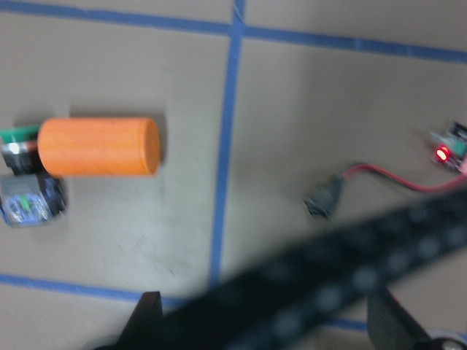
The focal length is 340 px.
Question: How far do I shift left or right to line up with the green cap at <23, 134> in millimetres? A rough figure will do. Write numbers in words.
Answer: One hundred ninety-one millimetres left.

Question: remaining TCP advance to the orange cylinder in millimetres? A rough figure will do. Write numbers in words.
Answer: One hundred eight millimetres.

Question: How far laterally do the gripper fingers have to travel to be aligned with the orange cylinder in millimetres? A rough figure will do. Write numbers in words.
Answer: One hundred thirty-five millimetres left.

